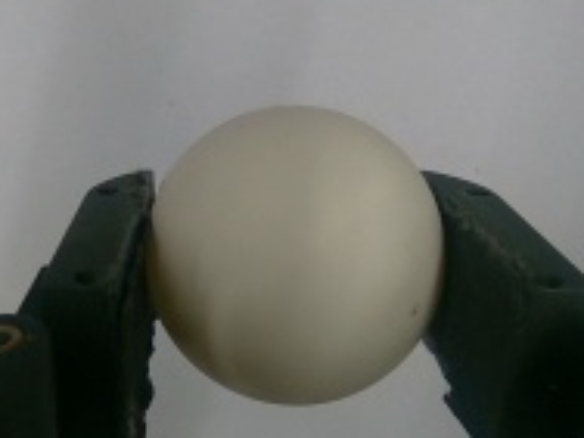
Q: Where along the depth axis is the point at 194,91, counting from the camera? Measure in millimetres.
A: 275 mm
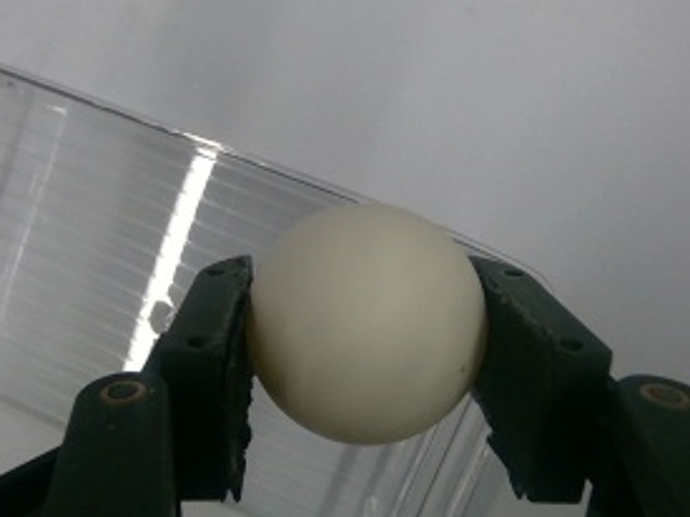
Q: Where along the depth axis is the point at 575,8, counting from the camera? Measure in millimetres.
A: 220 mm
